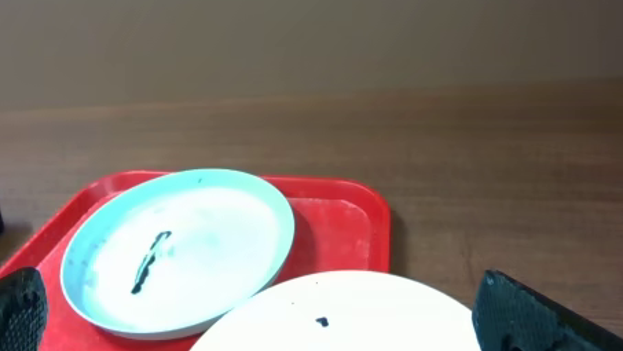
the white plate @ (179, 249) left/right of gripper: left
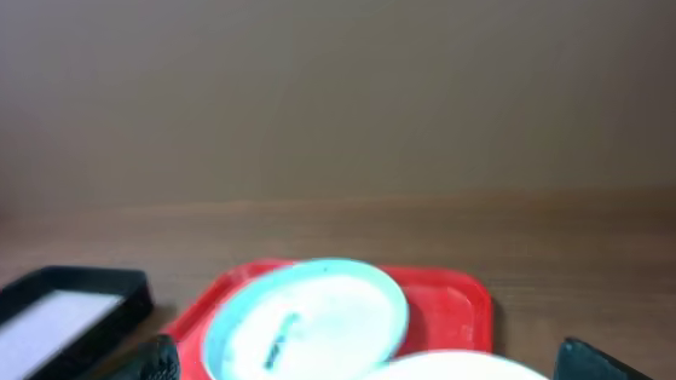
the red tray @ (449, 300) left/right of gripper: right
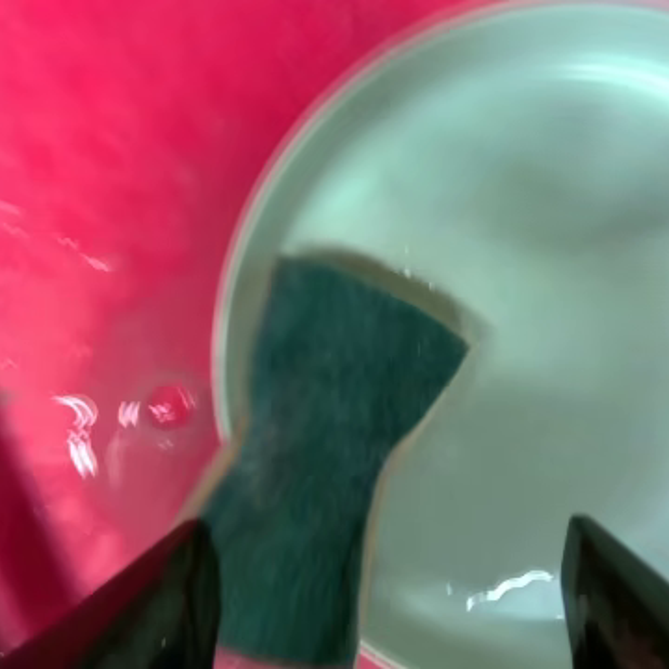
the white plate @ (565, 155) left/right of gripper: right
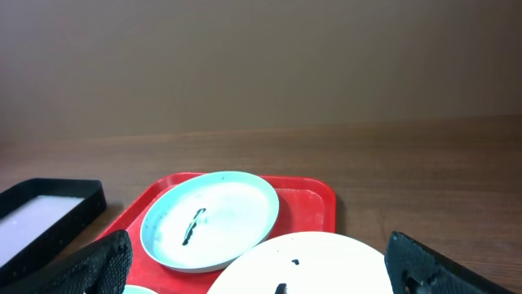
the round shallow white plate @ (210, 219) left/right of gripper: left
